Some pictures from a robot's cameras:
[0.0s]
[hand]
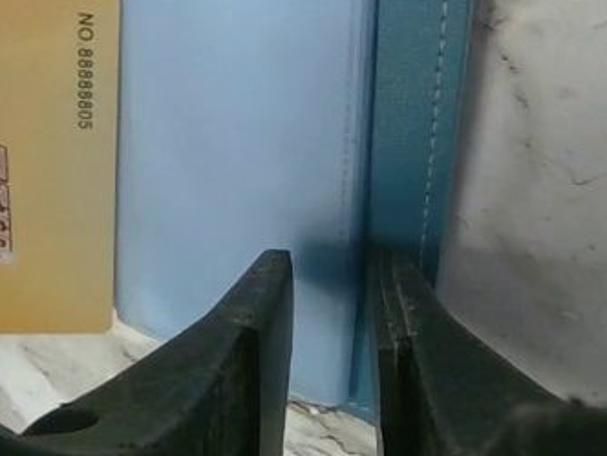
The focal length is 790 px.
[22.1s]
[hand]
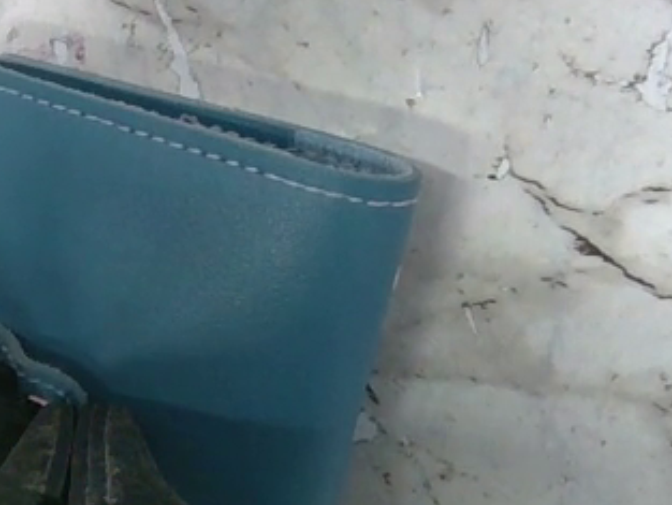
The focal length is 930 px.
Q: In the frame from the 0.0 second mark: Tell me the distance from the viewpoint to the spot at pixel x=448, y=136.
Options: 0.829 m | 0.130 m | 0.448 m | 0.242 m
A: 0.130 m
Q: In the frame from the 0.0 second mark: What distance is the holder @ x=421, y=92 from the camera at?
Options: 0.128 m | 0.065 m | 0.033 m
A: 0.128 m
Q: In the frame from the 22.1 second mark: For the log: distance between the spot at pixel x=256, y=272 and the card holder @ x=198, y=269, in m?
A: 0.009 m
